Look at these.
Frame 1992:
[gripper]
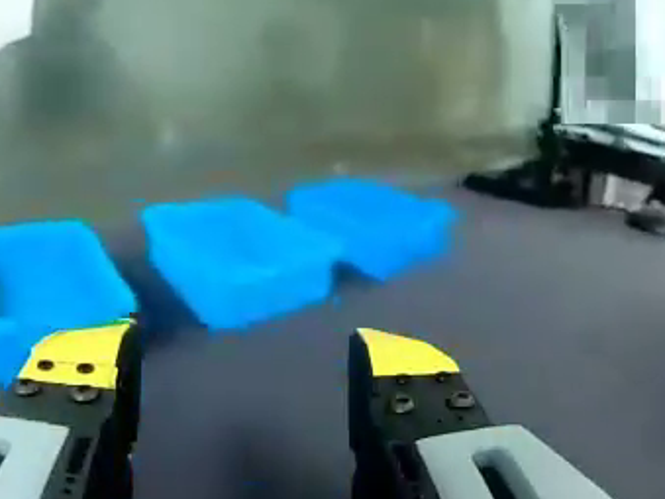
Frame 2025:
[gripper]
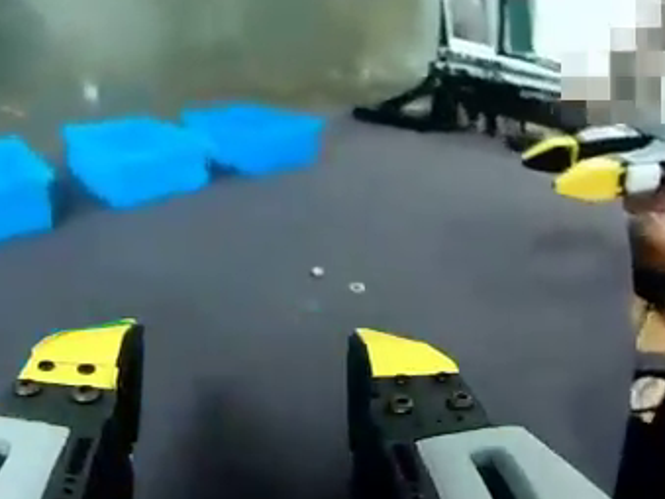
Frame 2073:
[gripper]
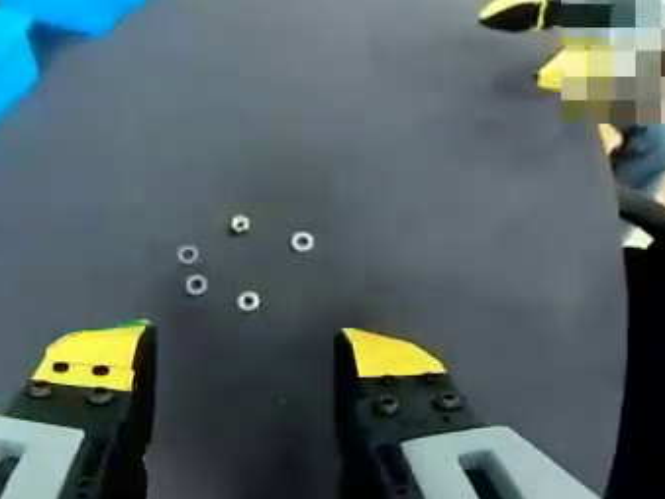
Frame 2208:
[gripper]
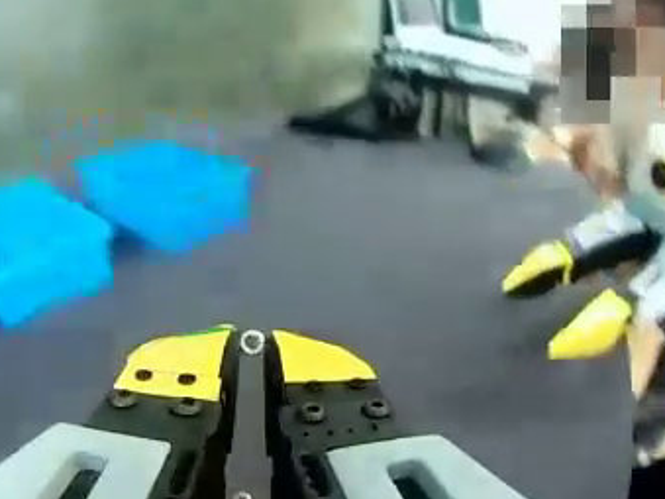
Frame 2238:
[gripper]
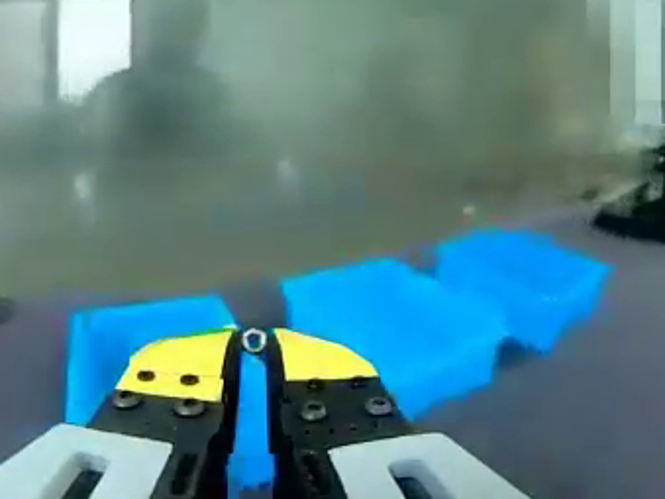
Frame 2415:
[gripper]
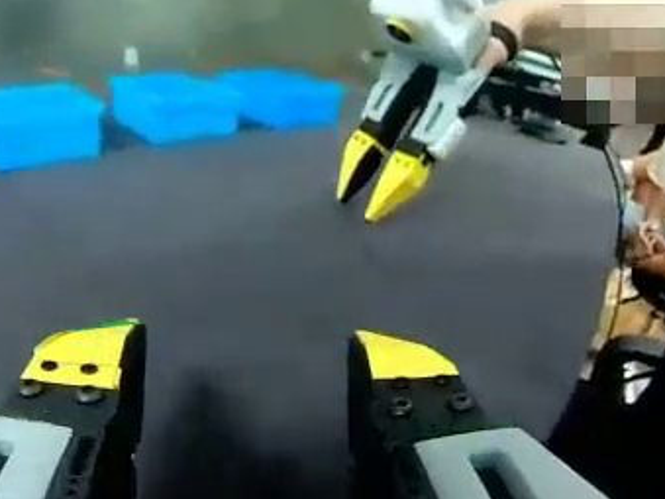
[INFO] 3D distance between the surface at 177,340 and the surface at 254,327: 38 millimetres
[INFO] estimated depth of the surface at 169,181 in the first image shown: 521 millimetres
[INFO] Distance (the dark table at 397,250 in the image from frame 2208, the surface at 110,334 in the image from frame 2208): 264 millimetres
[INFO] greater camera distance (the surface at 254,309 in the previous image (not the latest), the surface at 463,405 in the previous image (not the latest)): The surface at 254,309 in the previous image (not the latest)
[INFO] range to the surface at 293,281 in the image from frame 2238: 366 millimetres
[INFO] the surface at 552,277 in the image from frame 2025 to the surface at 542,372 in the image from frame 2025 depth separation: 92 millimetres
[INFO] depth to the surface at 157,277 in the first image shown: 358 millimetres
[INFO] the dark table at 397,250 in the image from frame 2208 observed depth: 403 millimetres
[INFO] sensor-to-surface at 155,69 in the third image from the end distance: 586 millimetres
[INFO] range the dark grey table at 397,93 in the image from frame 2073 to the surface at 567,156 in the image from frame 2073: 134 millimetres
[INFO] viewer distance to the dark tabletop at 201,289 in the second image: 261 millimetres
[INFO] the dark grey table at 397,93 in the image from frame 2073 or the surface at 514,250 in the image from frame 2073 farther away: The dark grey table at 397,93 in the image from frame 2073
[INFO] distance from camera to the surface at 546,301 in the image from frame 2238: 321 millimetres
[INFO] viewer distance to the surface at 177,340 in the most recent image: 181 millimetres
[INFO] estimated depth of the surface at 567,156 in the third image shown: 260 millimetres
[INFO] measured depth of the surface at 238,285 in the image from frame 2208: 339 millimetres
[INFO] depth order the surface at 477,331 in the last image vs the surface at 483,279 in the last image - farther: The surface at 483,279 in the last image
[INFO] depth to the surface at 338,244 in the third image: 202 millimetres
